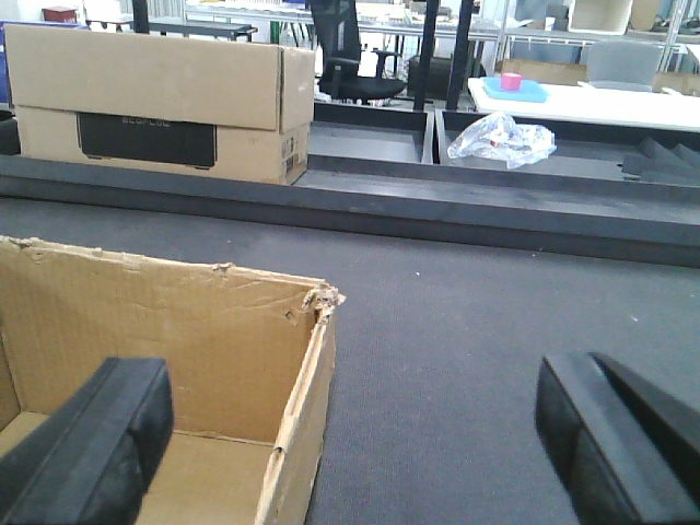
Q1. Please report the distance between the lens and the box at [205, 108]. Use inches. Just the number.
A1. 34.5

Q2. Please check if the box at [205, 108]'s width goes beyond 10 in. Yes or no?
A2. no

